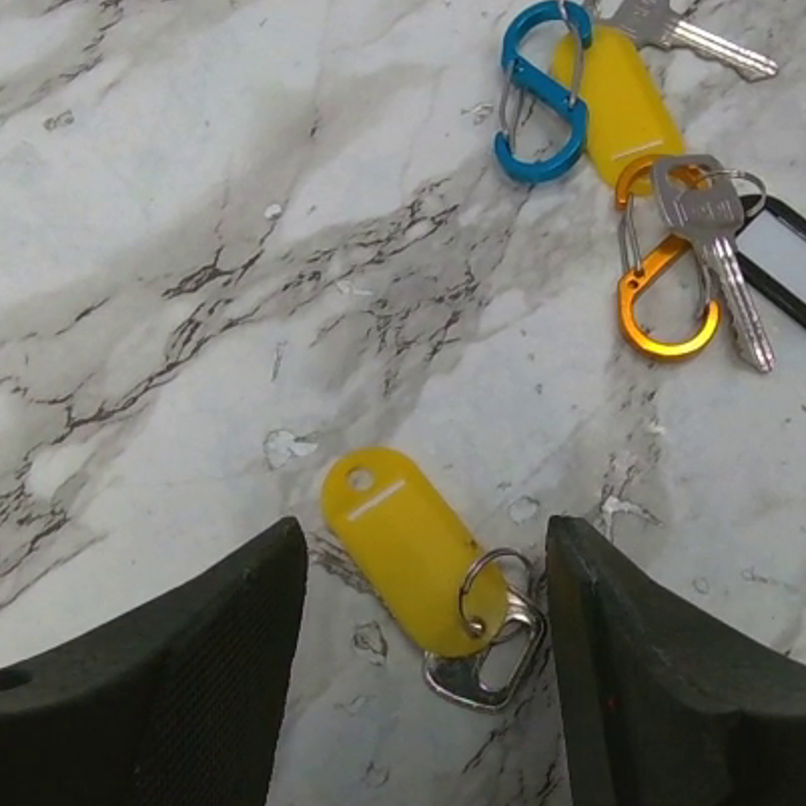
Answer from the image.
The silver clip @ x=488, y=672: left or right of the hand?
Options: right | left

right

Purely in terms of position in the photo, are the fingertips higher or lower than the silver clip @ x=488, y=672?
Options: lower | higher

higher

